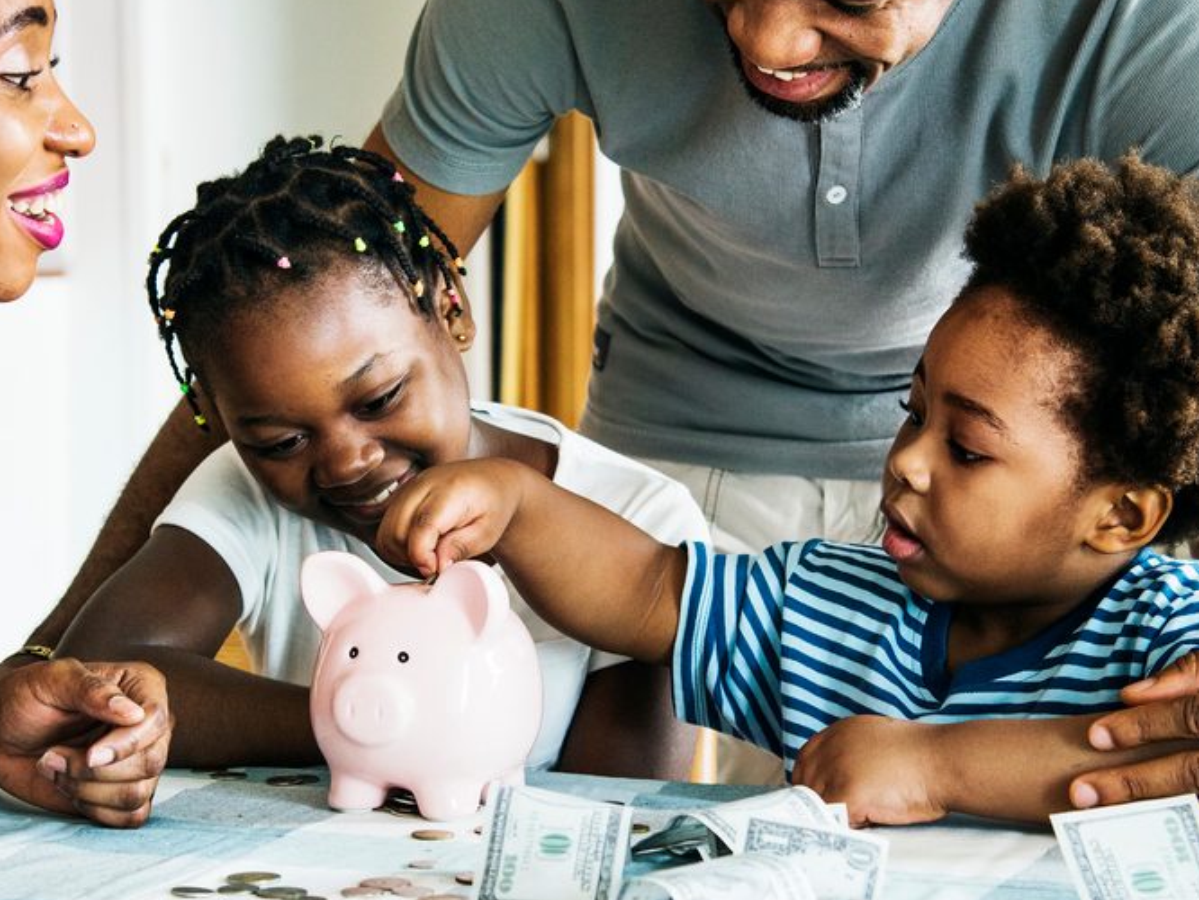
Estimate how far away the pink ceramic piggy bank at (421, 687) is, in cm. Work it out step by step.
Endpoints: (458, 562), (458, 823)
Physical size ≈ 15.7 cm
Size in the image = 823 − 562 = 261 px
Focal length ≈ 2010 px
Depth = focal length × physical size / size in the image = 2010 × 15.7 / 261 = 120.9 cm
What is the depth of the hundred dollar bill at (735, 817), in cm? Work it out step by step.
Endpoints: (632, 854), (841, 805)
Physical size ≈ 11.3 cm
Size in the image = √((841 − 632)² + (854 − 805)²) = 215 px
Depth = focal length × physical size / size in the image = 2010 × 11.3 / 215 = 105.6 cm
